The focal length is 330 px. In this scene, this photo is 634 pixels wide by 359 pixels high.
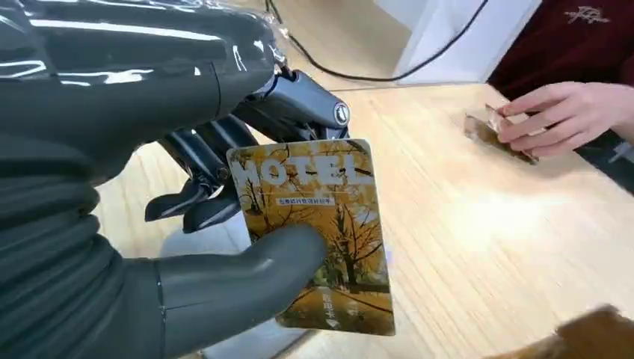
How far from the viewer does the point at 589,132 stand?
1.138 ft

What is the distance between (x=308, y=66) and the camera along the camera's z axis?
42.5 cm

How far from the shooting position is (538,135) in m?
0.361

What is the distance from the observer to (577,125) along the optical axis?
34.1 centimetres

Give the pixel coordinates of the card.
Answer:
[345,235]

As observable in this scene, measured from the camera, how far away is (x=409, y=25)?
62.1cm

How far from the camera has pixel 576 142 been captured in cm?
35.1

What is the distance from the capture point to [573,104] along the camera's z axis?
0.340 metres
